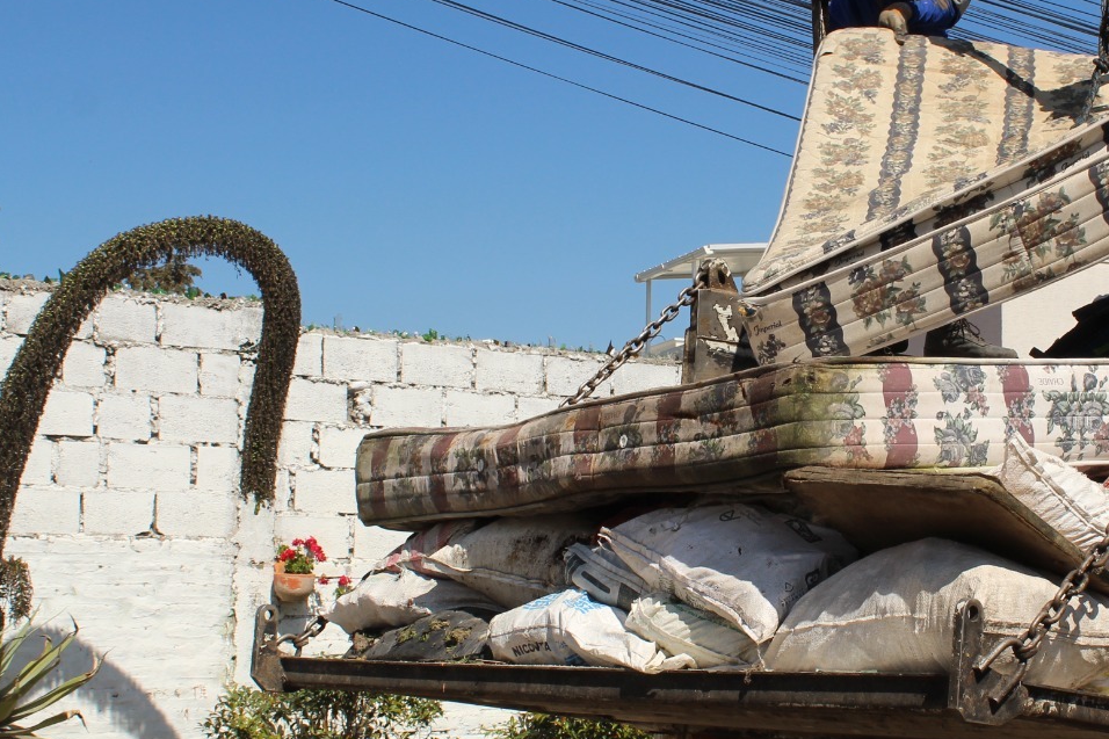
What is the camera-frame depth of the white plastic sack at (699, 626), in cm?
281.8
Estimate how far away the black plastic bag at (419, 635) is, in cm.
339.5
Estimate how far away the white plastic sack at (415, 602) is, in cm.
367.0
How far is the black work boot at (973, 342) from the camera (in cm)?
393.4
